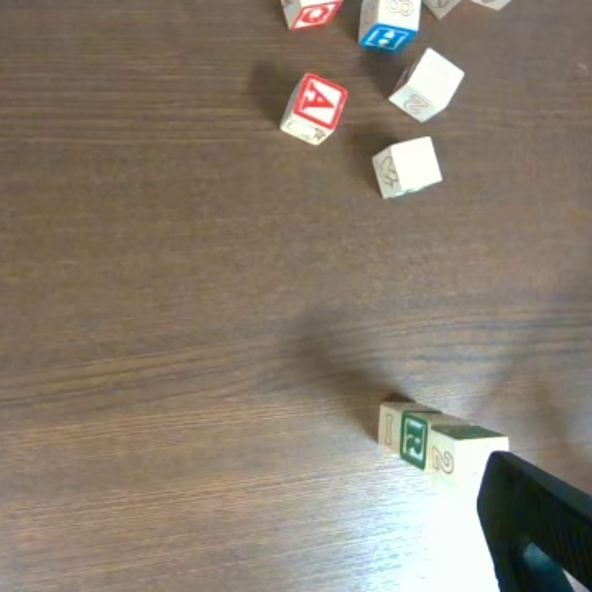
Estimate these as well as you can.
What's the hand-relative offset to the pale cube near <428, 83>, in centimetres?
13.5 centimeters right, 4.5 centimeters up, 30.6 centimeters forward.
